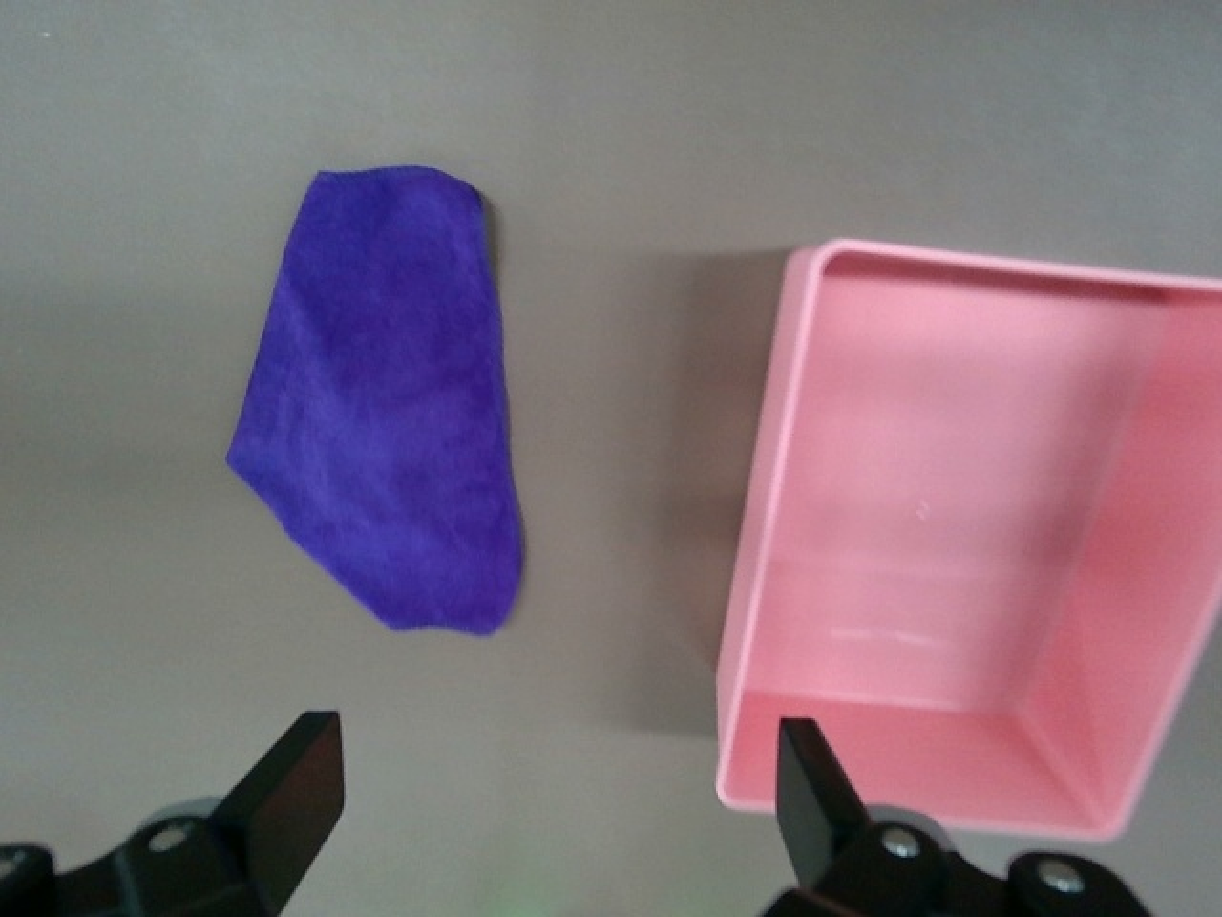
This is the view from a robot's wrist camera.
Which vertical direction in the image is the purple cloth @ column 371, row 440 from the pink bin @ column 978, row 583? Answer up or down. up
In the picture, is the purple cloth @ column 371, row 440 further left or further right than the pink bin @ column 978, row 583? left
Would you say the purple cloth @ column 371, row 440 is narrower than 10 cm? no
